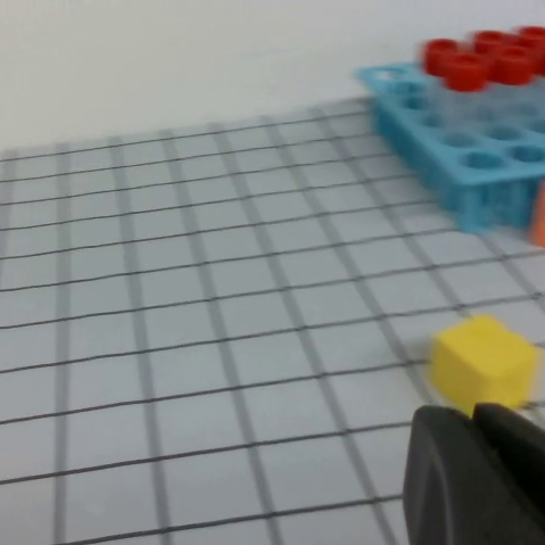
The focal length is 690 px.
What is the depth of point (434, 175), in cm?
51.9
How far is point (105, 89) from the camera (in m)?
0.62
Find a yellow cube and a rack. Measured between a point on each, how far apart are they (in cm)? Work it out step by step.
Yellow cube: at (482, 361), depth ≈ 33.2 cm
Rack: at (468, 158), depth ≈ 47.3 cm
Offset across the image ≈ 13.0 cm
Depth offset = 47.3 - 33.2 = 14.1 cm
Distance = √(offset across the image² + depth offset²) = √(13.0² + 14.1²) = 19.2 cm
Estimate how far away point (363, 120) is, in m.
0.65
